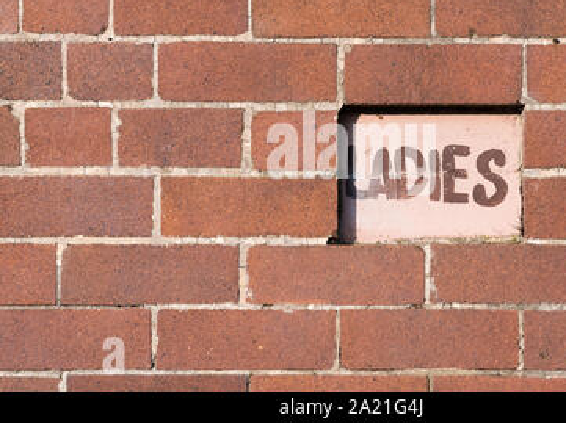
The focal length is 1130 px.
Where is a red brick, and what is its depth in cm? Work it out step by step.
Position in the image: (156, 383)
Edge pixels: (68, 383), (245, 383)
Apparent size = 245 - 68 = 177 px
Real size ≈ 22.5 cm
Depth = focal length · real size / apparent size = 1130 · 22.5 / 177 = 143.6 cm
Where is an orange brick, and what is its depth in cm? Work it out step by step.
Position in the image: (245, 340)
Edge pixels: (159, 340), (334, 340)
Apparent size = 334 - 159 = 175 px
Real size ≈ 22.2 cm
Depth = focal length · real size / apparent size = 1130 · 22.2 / 175 = 143.3 cm
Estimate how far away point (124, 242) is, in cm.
142.9
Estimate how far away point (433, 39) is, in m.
1.428
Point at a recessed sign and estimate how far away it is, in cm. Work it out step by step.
Position in the image: (431, 177)
Edge pixels: (342, 184), (519, 169)
Apparent size = √((519 - 342)² + (184 - 169)²) = 178 px
Real size ≈ 22.7 cm
Depth = focal length · real size / apparent size = 1130 · 22.7 / 178 = 144.1 cm
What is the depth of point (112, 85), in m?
1.428
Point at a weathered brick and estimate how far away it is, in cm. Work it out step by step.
Position in the image: (149, 274)
Edge pixels: (61, 276), (237, 273)
Apparent size = √((237 - 61)² + (276 - 273)²) = 176 px
Real size ≈ 22.1 cm
Depth = focal length · real size / apparent size = 1130 · 22.1 / 176 = 141.9 cm
